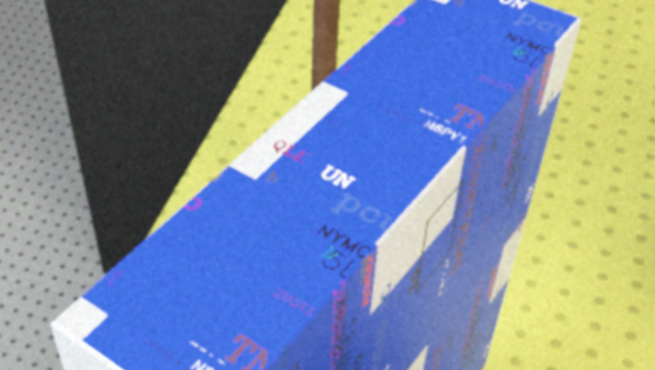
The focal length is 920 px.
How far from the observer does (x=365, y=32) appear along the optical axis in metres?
0.868

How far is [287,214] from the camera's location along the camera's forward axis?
26.8 centimetres

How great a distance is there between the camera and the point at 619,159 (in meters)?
0.757

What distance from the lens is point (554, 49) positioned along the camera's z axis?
0.329 meters

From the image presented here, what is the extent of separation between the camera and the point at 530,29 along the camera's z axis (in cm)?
33.6

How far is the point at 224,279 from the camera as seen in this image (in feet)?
0.821

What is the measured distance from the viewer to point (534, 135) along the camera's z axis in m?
0.360
